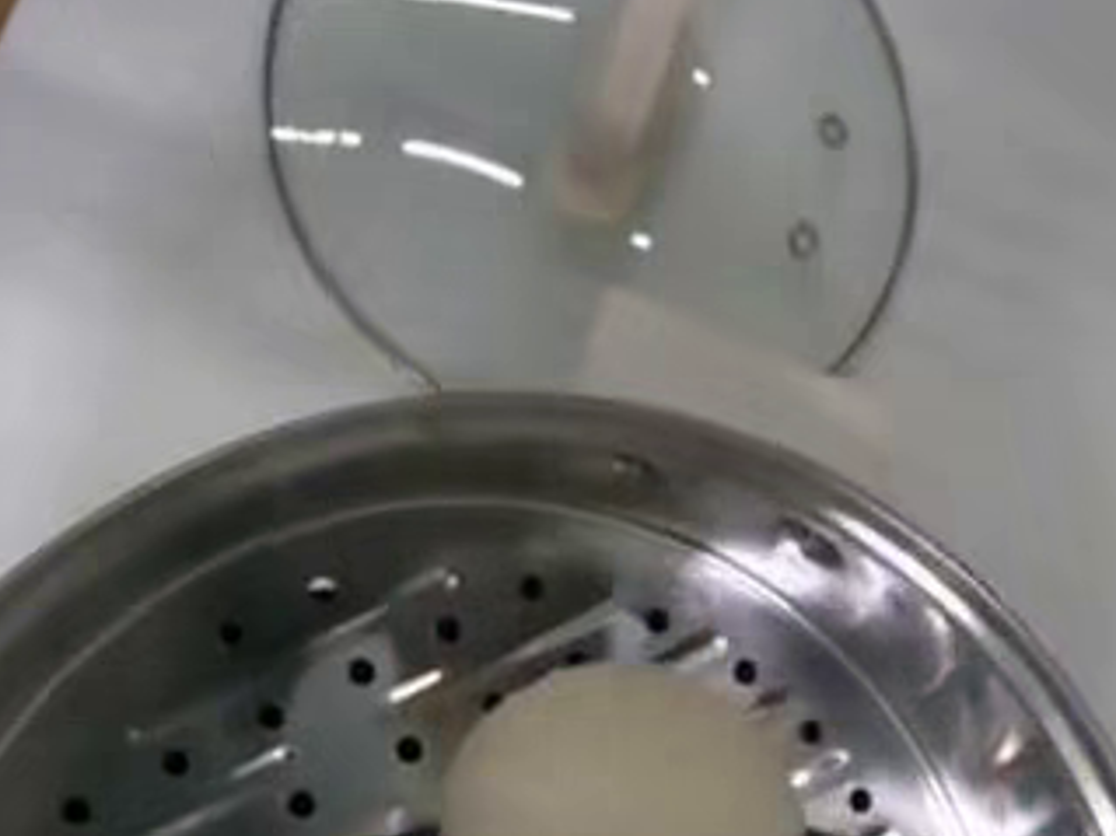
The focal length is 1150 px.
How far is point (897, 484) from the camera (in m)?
0.485
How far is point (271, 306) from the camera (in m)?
0.448
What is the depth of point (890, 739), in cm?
29.8
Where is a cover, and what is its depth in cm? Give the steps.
Location: (488, 113)
Edges: (274, 160), (914, 160)
Apparent size = 914 - 274 = 640 px
Actual size: about 27.4 cm
Distance from the camera = focal length * actual size / apparent size = 1150 * 27.4 / 640 = 49.2 cm
